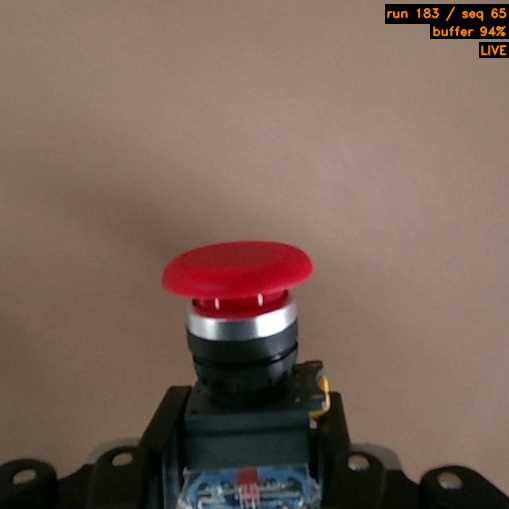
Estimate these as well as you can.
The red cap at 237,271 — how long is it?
3.9cm
